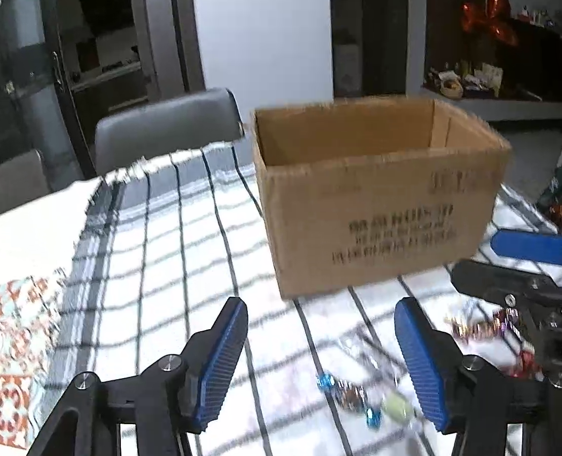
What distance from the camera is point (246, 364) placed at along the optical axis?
0.260 metres

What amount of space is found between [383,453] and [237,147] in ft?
1.916

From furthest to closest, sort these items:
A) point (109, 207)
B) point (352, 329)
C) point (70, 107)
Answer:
1. point (70, 107)
2. point (109, 207)
3. point (352, 329)

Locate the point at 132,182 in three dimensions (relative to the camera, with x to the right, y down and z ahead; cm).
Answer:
(-30.2, -8.9, 57.4)

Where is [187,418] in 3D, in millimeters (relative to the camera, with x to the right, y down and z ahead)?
(-26, 49, 67)

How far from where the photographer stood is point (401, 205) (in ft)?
0.801

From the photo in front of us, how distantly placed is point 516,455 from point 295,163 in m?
0.382

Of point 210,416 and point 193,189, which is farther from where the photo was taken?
point 193,189

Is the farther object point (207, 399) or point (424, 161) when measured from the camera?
point (424, 161)

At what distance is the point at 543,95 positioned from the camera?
209.4 cm

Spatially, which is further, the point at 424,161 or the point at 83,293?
the point at 83,293

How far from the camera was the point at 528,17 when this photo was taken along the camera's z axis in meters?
1.705

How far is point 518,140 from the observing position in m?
2.126

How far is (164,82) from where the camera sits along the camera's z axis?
1351 millimetres

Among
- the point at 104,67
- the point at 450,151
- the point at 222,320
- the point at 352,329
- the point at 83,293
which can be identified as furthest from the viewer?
the point at 104,67

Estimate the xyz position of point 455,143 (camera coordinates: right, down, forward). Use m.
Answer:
(0.202, -0.100, 0.314)

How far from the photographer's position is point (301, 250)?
0.264 m

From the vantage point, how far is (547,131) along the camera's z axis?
2296mm

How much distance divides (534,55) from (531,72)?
0.615ft

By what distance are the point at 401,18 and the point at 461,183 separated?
9.218 ft

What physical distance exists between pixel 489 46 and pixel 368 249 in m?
2.744

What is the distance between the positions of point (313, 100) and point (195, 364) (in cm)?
147.8

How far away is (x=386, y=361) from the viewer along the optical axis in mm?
243
